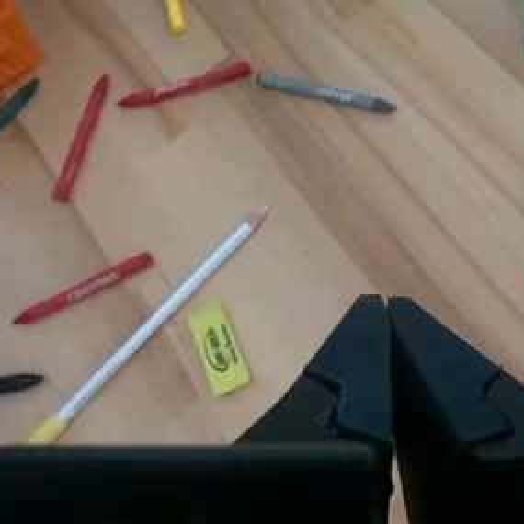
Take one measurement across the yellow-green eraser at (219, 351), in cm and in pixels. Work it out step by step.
Actual size ≈ 4.7 cm
Edge pixels: (203, 309), (234, 390)
Size in pixels = √((234 - 203)² + (390 - 309)²) = 87 px
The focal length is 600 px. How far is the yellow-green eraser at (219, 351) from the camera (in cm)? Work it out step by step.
Depth = focal length × actual size / size in pixels = 600 × 4.7 / 87 = 32.4 cm
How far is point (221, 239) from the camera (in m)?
0.347
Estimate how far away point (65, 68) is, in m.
0.397
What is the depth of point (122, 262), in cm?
35.0
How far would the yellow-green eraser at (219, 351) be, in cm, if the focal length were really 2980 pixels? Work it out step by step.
Depth = focal length × actual size / size in pixels = 2980 × 4.7 / 87 = 161.0 cm
